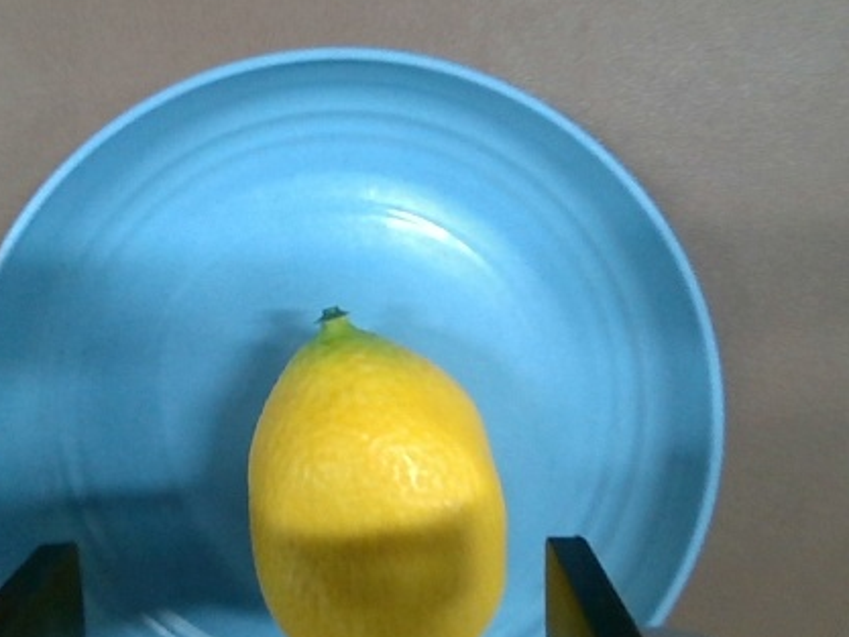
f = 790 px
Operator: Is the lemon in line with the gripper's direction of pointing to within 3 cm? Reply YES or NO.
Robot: YES
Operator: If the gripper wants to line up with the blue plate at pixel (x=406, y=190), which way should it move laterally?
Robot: right
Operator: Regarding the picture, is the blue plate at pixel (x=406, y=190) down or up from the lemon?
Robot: up
